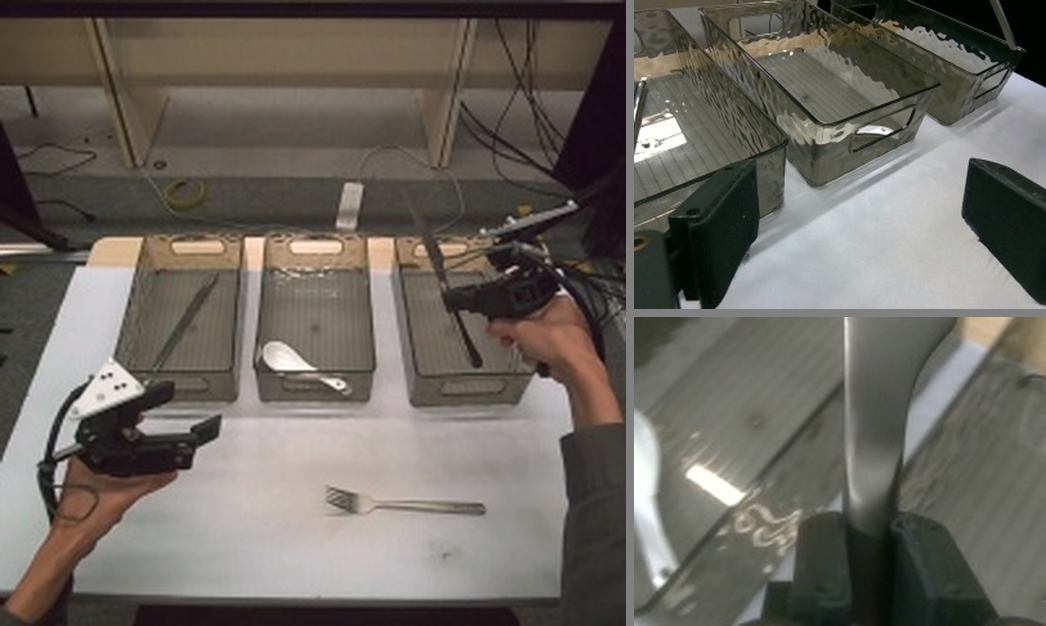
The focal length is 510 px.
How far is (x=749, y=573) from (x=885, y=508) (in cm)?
17.1

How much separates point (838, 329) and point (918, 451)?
0.170 meters

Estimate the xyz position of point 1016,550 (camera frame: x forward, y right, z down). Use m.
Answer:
(0.264, 0.092, 0.041)

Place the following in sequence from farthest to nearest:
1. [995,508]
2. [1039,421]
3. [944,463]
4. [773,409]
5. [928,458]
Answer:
[773,409], [1039,421], [995,508], [944,463], [928,458]

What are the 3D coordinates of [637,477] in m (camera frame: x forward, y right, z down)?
(0.300, -0.121, 0.004)

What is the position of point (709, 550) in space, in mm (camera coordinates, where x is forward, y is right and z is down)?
(207, -54, 33)

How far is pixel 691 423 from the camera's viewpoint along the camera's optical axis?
1.091ft

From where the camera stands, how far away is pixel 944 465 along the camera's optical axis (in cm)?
26.0

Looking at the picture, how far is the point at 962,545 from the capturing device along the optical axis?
0.884 ft

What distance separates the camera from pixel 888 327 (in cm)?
9.3

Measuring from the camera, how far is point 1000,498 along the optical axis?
0.281 meters

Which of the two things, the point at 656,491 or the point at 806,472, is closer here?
the point at 806,472

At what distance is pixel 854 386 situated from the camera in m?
0.093

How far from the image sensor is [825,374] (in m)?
0.341

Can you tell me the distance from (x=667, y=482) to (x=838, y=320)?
0.533ft

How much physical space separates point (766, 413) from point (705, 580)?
0.464 ft

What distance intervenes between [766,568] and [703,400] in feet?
0.452

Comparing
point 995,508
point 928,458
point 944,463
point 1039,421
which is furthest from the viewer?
point 1039,421

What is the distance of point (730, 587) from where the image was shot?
239mm

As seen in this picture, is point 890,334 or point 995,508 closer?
point 890,334

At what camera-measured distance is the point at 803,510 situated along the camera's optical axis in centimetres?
26.3

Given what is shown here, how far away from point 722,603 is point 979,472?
158 mm

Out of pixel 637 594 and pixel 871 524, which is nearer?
pixel 871 524
